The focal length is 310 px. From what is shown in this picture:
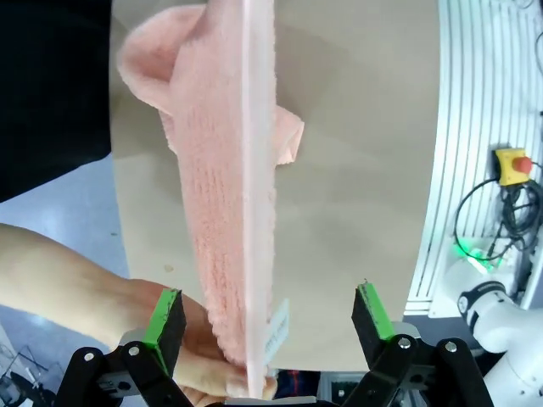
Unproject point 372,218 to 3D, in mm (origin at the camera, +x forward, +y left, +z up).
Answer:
(527, -180, -18)

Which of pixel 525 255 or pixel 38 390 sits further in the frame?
pixel 38 390

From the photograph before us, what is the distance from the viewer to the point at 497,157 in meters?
0.570

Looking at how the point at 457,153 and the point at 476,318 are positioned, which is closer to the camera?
the point at 476,318

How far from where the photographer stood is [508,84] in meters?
0.524

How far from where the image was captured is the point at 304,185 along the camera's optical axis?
20.56 inches

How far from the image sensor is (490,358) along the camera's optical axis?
5.396 feet

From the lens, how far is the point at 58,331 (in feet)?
6.609

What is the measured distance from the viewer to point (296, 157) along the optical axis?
50.7cm

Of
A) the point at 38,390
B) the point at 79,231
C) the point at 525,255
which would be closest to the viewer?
the point at 525,255

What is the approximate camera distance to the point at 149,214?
574mm

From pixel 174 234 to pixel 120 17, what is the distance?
442 mm

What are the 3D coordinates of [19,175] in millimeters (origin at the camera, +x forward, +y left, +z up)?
(362, 389, 51)

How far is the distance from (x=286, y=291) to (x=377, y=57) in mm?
460

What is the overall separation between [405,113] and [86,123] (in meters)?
0.560

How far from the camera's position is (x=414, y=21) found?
1.340 feet

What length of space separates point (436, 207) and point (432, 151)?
8.67 inches
